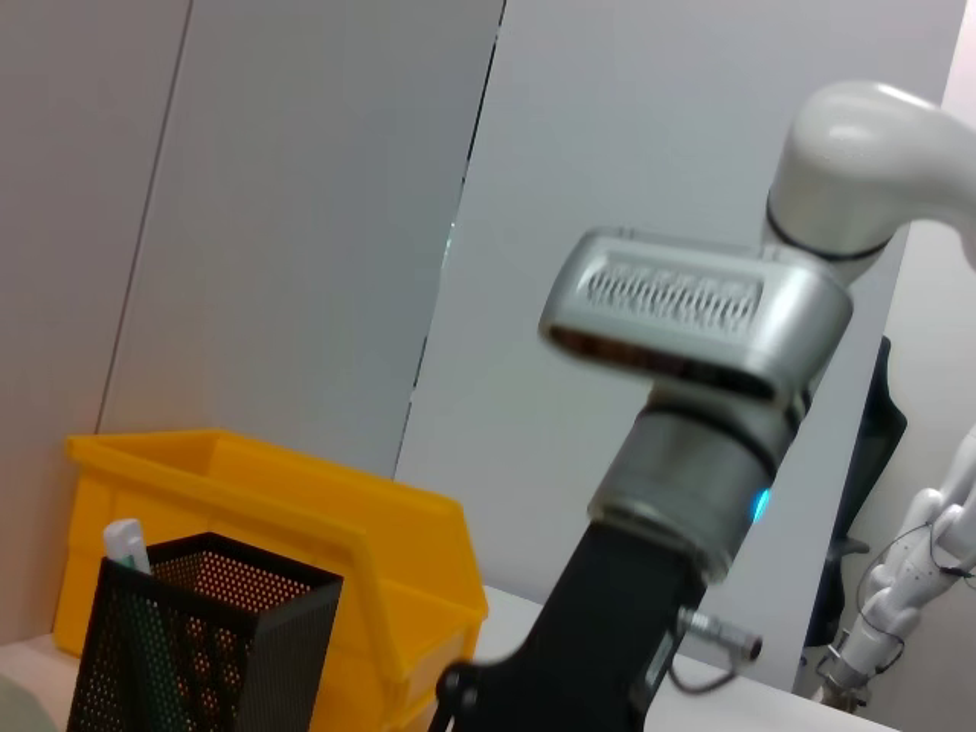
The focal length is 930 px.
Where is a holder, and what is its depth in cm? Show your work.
Location: (200, 647)
Edge pixels: (89, 622), (322, 669)
Size in pixels = √((322 - 89)² + (669 - 622)²) = 238 px
True size ≈ 9.7 cm
Distance = focal length · true size / size in pixels = 930 · 9.7 / 238 = 37.9 cm
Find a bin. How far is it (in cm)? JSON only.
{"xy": [305, 525], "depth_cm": 45.9}
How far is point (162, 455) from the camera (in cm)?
57.0
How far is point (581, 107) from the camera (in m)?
0.871
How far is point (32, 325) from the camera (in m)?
0.481
